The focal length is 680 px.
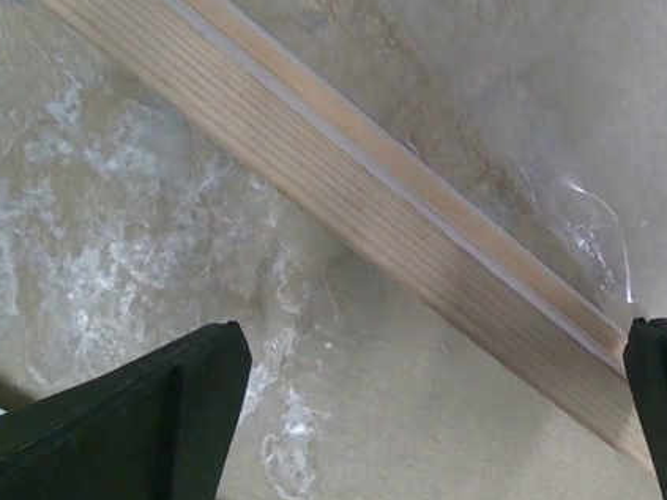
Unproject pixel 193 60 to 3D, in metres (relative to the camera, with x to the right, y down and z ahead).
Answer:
(-0.025, -0.034, 0.129)

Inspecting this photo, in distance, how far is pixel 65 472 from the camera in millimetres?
92

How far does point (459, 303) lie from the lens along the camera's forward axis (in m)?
0.14

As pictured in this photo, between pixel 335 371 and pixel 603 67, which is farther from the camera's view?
pixel 335 371

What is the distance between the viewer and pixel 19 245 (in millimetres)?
167

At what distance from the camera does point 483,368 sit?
16.6 centimetres

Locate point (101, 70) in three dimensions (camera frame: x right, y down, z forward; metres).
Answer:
(-0.047, -0.038, 0.152)

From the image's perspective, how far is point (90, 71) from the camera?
15.3cm

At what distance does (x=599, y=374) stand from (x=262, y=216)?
83mm

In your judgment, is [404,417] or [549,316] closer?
[549,316]

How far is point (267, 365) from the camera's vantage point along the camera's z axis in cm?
17.1

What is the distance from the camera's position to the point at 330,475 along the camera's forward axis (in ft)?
0.59

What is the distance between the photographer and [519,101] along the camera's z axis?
0.14m

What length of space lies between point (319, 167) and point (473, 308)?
0.04 metres

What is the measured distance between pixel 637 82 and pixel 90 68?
0.12 m

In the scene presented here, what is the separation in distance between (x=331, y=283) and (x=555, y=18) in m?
0.08

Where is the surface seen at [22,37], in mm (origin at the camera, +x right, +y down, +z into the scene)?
(-62, -44, 152)

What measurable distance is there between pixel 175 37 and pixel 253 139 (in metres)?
0.02

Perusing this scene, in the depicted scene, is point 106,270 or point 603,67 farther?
point 106,270

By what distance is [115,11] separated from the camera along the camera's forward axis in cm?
12.8

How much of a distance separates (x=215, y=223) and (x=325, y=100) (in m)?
0.04
